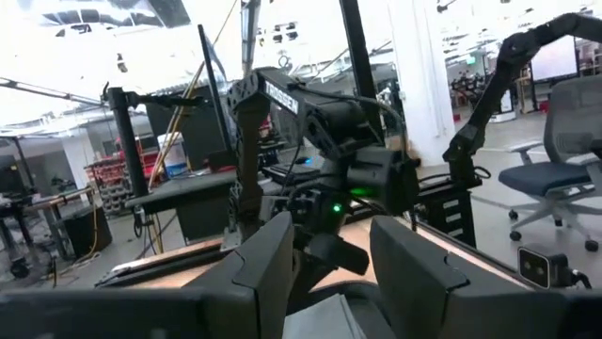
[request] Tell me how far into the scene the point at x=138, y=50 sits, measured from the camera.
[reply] 13.8 ft.
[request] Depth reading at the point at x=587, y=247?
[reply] 6.0 ft.
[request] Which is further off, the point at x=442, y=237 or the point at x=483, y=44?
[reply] The point at x=483, y=44.
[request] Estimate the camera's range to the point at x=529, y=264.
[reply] 1.3 ft.
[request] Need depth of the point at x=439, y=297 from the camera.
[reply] 0.2 ft.
